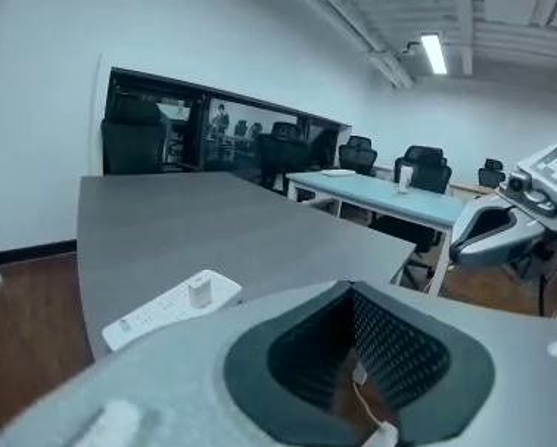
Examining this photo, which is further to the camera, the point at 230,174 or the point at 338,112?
the point at 338,112

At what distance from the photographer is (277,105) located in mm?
2309

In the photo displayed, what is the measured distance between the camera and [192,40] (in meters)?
1.46

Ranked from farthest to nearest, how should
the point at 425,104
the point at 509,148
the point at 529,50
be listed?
1. the point at 425,104
2. the point at 509,148
3. the point at 529,50

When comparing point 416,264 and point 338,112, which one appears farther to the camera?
point 338,112

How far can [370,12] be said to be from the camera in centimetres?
185.7

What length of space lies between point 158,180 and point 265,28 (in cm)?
190.4

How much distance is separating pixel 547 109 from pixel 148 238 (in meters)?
4.70

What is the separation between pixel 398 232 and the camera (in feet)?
4.77

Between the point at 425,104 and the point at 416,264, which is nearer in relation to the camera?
the point at 416,264

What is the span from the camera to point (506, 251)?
14.3 centimetres

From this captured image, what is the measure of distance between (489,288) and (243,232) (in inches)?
83.47

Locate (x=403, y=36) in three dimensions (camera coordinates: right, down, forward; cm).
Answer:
(167.6, -272.9, 215.9)

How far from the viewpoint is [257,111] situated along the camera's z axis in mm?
2332

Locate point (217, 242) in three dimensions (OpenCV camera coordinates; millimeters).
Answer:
(-157, 50, 597)

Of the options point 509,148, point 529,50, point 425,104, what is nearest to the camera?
point 529,50

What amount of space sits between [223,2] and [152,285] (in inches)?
87.29

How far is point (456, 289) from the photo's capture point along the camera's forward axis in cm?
146.8

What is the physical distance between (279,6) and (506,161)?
3.94m

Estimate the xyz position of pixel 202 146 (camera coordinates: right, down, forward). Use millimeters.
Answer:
(-756, -706, 2109)

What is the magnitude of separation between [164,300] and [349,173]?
174.0 cm

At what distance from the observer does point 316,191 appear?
140.7 cm

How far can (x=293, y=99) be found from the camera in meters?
2.41
